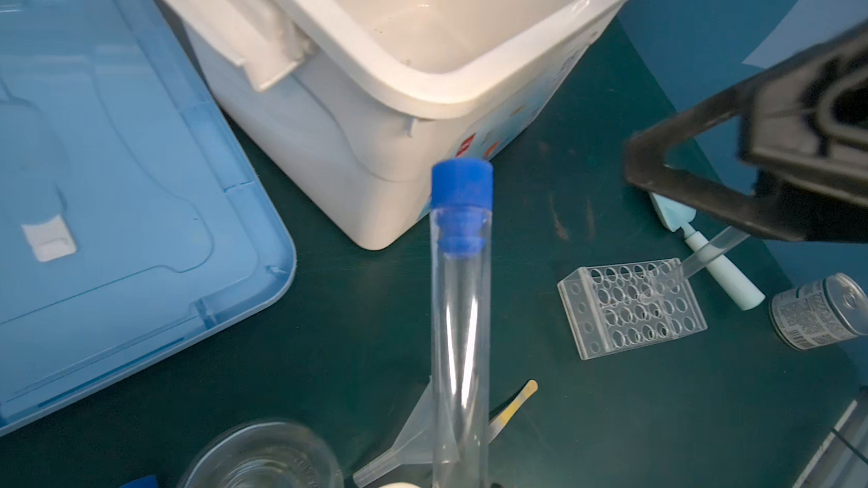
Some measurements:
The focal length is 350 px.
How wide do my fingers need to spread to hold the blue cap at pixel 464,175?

1.5cm

